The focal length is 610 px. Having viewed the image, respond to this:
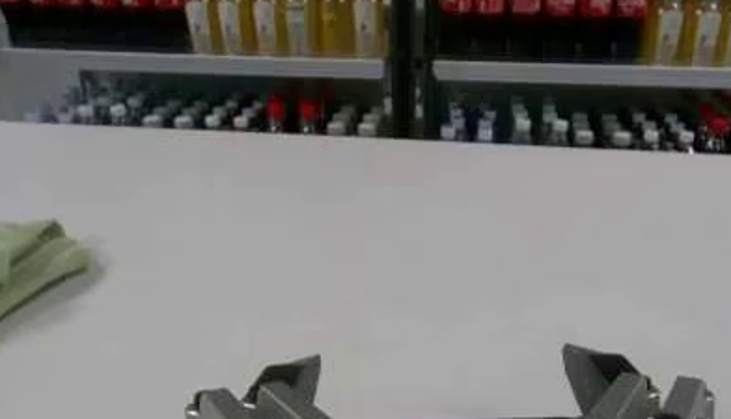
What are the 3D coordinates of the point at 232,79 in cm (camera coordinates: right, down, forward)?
(-33.9, -33.7, 163.6)

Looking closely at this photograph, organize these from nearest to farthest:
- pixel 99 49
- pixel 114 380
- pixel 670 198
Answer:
pixel 114 380 < pixel 670 198 < pixel 99 49

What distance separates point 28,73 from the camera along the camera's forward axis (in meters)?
1.566

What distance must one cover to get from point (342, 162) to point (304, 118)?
84.9 cm

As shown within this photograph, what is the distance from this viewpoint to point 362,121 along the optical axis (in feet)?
4.769

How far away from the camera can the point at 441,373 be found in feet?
1.055

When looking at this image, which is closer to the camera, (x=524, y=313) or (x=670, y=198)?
(x=524, y=313)

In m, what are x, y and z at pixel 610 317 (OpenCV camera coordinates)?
(0.149, 0.065, 0.355)

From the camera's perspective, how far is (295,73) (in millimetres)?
1344

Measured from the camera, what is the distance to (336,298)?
0.389 m

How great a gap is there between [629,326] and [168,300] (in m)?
0.284

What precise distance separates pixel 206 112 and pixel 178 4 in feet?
0.850

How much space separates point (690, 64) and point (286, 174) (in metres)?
1.013

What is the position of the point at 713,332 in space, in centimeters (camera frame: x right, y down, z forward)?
(20.4, 7.2, 33.6)

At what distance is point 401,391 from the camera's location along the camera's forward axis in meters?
0.312

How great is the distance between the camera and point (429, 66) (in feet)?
4.143

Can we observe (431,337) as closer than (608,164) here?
Yes

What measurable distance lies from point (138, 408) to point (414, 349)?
14.4 cm

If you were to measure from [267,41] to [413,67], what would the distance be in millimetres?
337

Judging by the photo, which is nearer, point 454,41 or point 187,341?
point 187,341

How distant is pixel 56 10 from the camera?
4.655ft

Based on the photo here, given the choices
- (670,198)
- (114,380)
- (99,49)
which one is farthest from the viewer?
(99,49)

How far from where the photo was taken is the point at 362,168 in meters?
0.570
